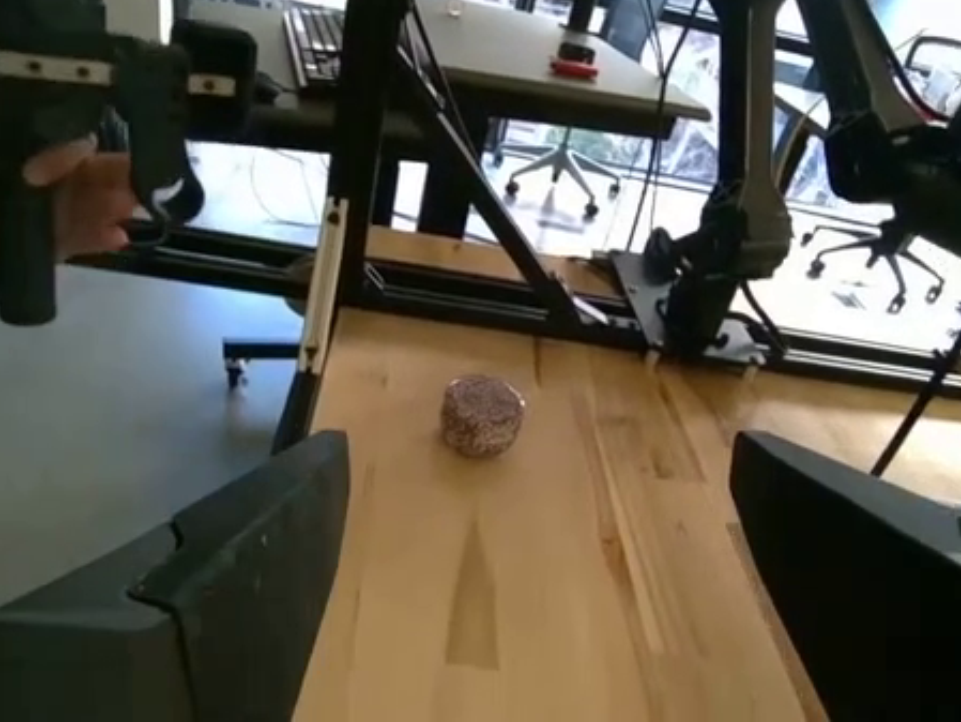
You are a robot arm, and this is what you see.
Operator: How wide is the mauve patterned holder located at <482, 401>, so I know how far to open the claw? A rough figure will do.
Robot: 0.06 meters
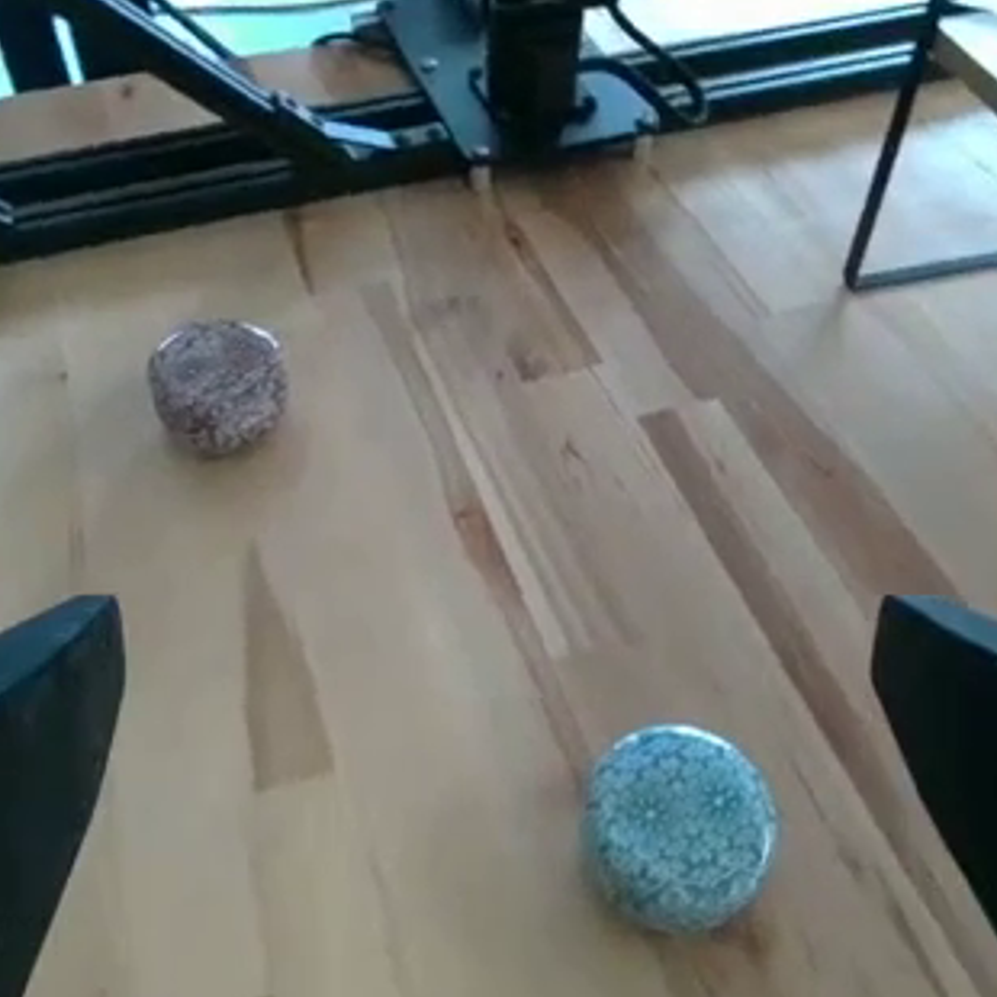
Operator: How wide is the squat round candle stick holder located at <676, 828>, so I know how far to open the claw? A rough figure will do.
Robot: 0.06 meters
